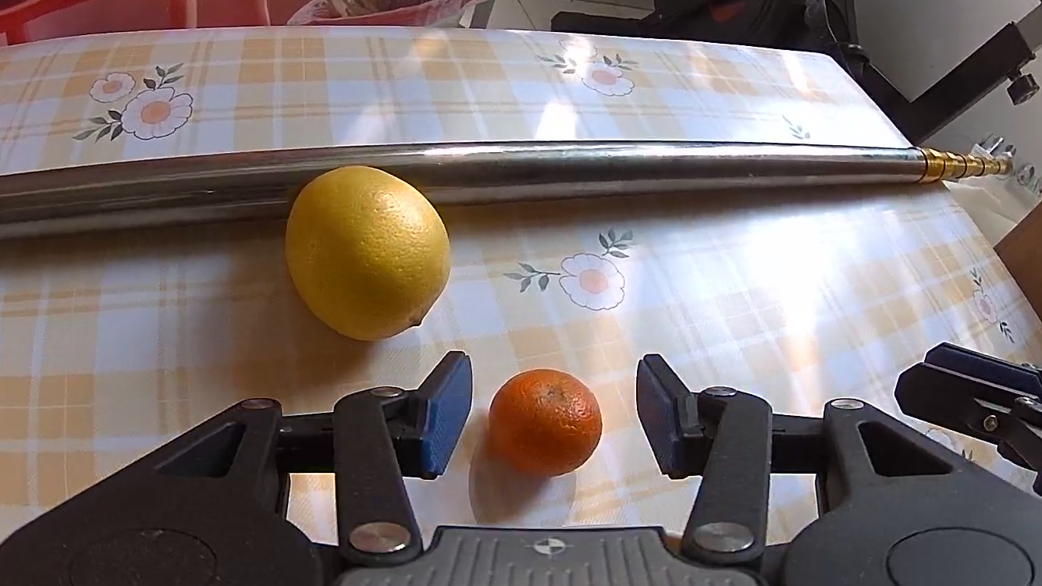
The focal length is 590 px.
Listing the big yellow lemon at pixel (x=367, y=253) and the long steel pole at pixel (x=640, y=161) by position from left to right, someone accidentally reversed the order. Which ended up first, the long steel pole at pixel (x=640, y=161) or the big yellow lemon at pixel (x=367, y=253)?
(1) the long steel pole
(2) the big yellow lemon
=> 1
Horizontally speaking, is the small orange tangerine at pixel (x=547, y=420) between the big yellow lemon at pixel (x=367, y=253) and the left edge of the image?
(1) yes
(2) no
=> 2
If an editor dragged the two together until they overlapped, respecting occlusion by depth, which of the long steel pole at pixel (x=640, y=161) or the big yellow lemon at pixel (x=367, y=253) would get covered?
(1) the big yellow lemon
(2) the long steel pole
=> 2
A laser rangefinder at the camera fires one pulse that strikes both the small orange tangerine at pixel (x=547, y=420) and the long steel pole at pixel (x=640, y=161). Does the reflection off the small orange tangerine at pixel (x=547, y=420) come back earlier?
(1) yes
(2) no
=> 1
